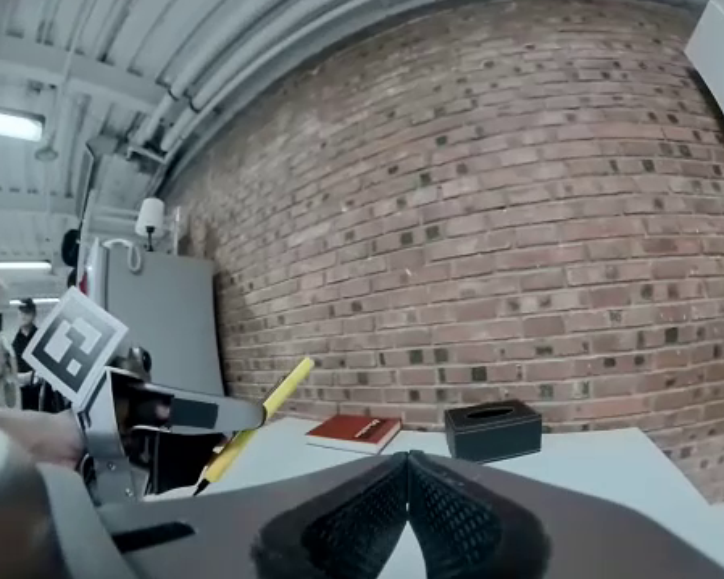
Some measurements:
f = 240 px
### How much larger is the depth of the spot at (279, 339) than that of the spot at (376, 160) (cm)? Format: JSON
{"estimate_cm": 16.6}

### How far is the spot at (513, 437) from me, looking through this camera (cm)? Format: JSON
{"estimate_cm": 38.0}

### Along the viewing direction, how far away is the spot at (492, 463) (cm)? Format: JSON
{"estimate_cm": 37.7}

### What's nearer the camera in this picture, the spot at (376, 544) or the spot at (631, 354)? Format: JSON
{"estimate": "spot at (376, 544)"}

### Tell me how far it is between the spot at (513, 437) and the spot at (279, 339). Use cm. Format: JSON
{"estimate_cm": 86.4}

